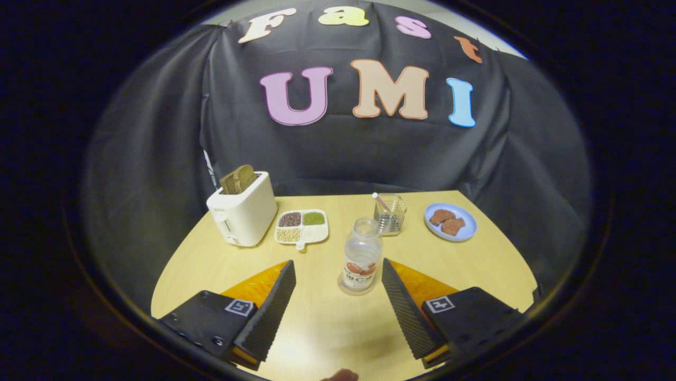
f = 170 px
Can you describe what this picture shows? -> A two-jawed gripper reaches over a light wooden table holding a toaster, a divided dish, a clear bottle, a wire mesh holder and a plate of brown food, with colourful letters on a black curtain behind.
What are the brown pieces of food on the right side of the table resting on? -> A light blue plate
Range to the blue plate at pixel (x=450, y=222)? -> ~46.1cm
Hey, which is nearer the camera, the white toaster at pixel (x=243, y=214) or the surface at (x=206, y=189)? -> The white toaster at pixel (x=243, y=214)
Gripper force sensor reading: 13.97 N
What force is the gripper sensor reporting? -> 13.97 N
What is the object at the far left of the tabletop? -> A white toaster
